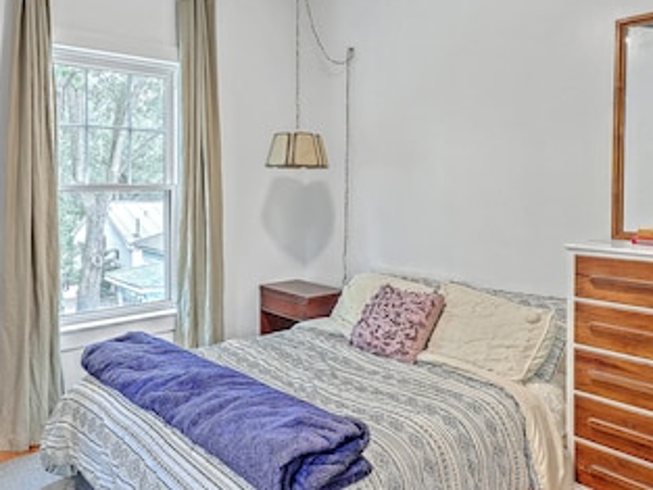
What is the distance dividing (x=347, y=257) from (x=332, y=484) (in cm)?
249

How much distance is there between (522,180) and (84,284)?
252cm

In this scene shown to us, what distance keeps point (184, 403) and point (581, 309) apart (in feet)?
5.38

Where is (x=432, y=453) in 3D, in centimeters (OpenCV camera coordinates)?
(36, 71, 219)

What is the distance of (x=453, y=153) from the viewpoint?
11.5 feet

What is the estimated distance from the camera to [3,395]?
9.68ft

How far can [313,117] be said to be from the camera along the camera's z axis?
4.31m

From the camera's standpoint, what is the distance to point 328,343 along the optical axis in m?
3.21

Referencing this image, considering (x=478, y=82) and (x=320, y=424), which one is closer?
(x=320, y=424)

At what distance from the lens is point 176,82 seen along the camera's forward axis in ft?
11.8

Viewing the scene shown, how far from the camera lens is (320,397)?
2.48 m

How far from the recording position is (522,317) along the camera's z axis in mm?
2914

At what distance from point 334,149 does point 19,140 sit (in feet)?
7.06

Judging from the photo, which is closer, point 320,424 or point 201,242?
point 320,424

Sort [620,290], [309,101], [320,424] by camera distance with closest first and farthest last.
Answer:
[320,424], [620,290], [309,101]

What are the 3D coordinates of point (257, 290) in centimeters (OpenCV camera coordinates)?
(-50, 30, 415)

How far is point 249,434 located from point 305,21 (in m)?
3.22

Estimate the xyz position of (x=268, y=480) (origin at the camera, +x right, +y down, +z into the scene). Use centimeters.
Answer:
(-18, 66, 176)

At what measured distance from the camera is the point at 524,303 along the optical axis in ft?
10.1

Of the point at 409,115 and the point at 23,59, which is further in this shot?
the point at 409,115

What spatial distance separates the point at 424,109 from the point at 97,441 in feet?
8.38

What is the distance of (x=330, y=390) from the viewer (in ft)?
8.38

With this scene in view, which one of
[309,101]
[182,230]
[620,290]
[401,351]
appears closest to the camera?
[620,290]
